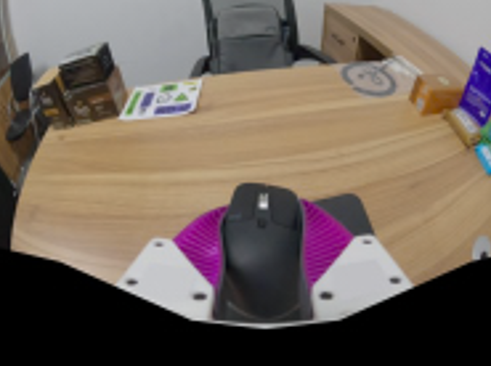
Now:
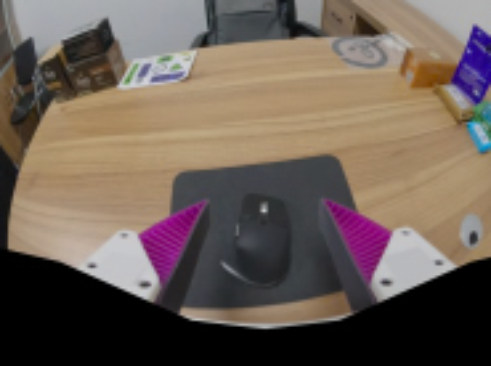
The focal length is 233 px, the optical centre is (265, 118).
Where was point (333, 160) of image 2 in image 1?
[354, 199]
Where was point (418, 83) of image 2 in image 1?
[428, 110]
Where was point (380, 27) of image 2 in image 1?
[385, 51]
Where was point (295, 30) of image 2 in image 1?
[298, 54]
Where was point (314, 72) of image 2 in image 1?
[326, 104]
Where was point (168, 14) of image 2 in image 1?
[166, 35]
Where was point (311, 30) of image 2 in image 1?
[315, 54]
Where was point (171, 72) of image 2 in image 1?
[176, 104]
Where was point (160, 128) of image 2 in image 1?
[169, 167]
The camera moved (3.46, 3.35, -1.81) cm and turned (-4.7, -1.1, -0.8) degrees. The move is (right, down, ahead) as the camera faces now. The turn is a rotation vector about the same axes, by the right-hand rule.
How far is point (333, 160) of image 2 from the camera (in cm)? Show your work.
Match in image 1: (354, 199)
Lens distortion: too large to triangulate
Estimated depth: about 34.6 cm
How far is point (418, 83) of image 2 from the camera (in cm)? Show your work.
Match in image 1: (428, 110)
Lens distortion: too large to triangulate
Estimated depth: about 47.0 cm
